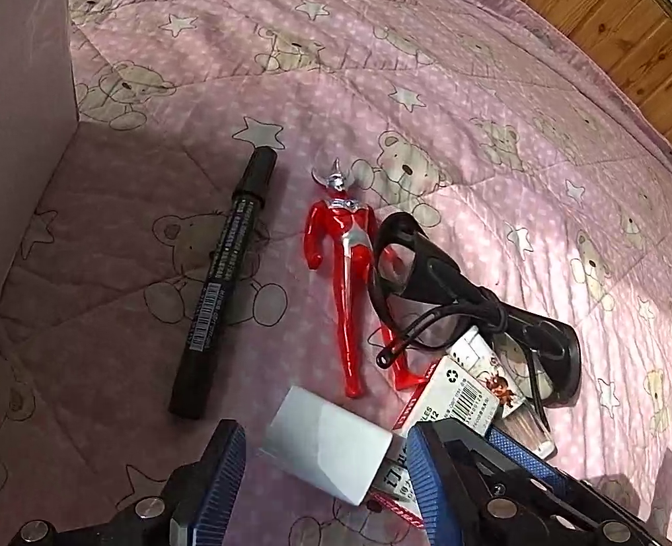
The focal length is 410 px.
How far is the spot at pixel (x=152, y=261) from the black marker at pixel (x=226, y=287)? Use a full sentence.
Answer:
A straight line from the spot at pixel (x=152, y=261) to the black marker at pixel (x=226, y=287) would be 38 mm long.
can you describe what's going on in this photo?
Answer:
a gripper's jaws reach in from the bottom over a quilted cloth printed with bears and stars. a few items lie on it, including a marker, a toy figure, something black with a strap or cord, a blank white piece and some small packaging with a barcode. there's some wood panelling in the top right corner.
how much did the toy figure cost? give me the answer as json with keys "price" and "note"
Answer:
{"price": null, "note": "can't tell what it cost from the photo"}
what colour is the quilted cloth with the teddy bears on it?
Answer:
pale pink
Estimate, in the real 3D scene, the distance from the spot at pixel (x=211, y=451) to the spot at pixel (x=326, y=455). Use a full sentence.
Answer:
From the spot at pixel (x=211, y=451) to the spot at pixel (x=326, y=455) it is 49 mm.
